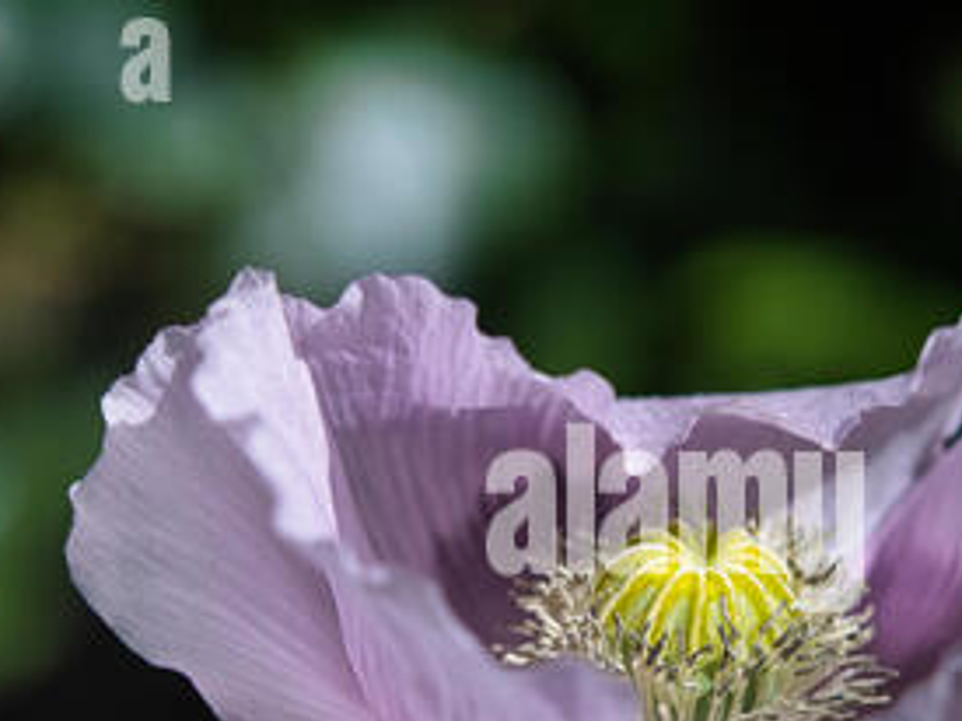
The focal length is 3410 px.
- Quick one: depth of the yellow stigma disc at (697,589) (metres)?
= 0.283
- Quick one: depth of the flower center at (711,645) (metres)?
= 0.284
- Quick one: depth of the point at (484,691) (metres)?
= 0.234
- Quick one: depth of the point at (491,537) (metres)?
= 0.294
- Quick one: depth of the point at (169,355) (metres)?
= 0.252
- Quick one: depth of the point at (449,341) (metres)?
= 0.271
